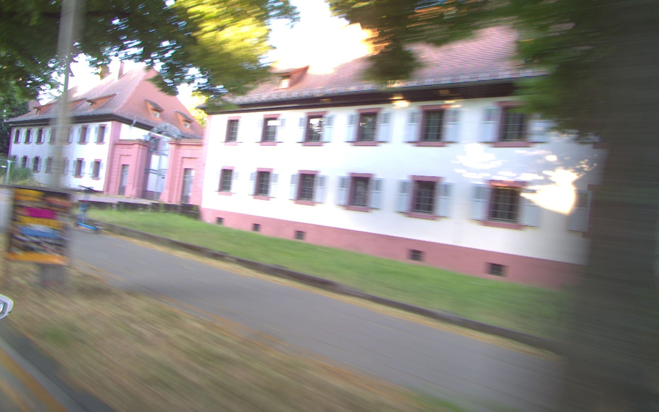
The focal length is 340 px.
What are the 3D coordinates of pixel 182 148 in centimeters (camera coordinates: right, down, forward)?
(-1038, -448, 2364)

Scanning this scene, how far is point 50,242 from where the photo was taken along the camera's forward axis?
162 inches

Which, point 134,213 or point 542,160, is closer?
point 542,160

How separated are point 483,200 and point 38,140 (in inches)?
1735

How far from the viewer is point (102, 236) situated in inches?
358

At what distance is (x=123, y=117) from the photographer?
2792 centimetres

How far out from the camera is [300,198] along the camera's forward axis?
1797 cm

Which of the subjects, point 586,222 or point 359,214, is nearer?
point 586,222

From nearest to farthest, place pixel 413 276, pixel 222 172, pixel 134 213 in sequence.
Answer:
pixel 413 276, pixel 134 213, pixel 222 172

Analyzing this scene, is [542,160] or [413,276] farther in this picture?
[542,160]

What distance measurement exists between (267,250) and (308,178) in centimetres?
1177

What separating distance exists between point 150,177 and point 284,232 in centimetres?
1955

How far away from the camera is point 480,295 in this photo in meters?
7.66

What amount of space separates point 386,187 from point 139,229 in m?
9.92

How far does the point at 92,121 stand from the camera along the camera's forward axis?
97.4ft

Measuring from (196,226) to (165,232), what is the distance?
11.7 feet

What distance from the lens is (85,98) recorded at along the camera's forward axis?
36.1 m

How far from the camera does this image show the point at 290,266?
816 cm

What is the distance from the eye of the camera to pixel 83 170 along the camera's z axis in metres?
30.2

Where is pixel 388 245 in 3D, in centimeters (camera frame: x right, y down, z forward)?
(254, 129, 1510)

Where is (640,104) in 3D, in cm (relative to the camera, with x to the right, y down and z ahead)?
(117, -40, 129)

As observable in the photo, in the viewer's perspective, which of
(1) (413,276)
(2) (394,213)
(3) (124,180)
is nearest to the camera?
(1) (413,276)

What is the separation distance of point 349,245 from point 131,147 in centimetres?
2120
